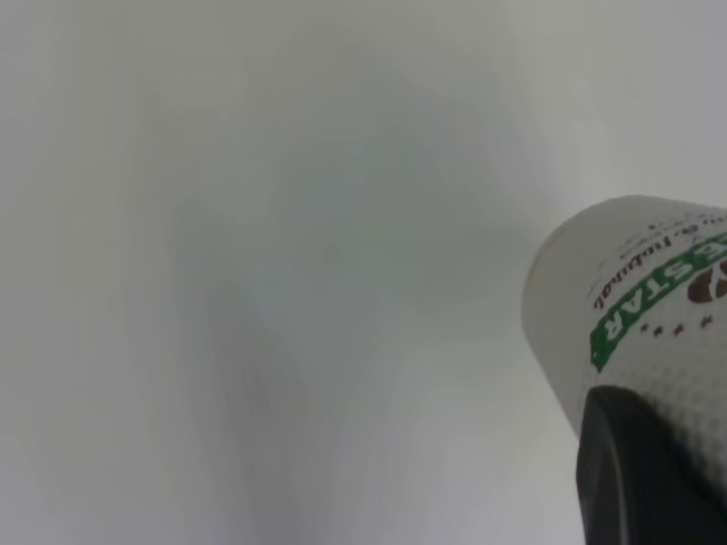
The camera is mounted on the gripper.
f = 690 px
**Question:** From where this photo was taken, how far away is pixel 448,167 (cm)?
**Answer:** 35.0

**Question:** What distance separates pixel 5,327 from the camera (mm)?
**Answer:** 370

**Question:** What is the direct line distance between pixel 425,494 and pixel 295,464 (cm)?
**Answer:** 6.8

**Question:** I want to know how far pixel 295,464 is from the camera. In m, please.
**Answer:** 0.358

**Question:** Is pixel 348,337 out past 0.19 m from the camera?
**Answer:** yes

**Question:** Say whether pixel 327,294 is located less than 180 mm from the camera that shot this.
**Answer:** no

